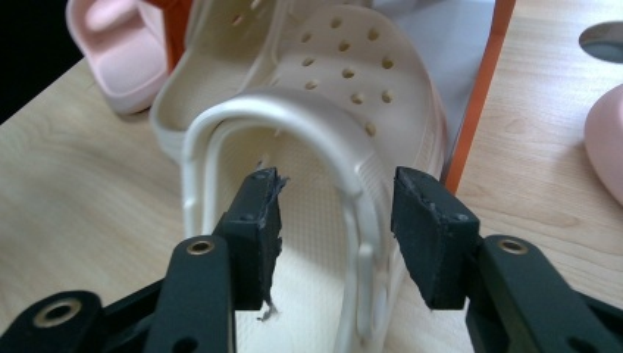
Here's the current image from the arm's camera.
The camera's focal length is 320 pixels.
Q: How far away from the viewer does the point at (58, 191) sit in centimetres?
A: Roughly 29.3 centimeters.
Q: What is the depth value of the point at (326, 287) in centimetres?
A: Roughly 17.2 centimeters.
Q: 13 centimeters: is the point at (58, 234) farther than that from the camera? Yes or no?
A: Yes.
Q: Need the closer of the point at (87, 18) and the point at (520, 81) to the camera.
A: The point at (520, 81).
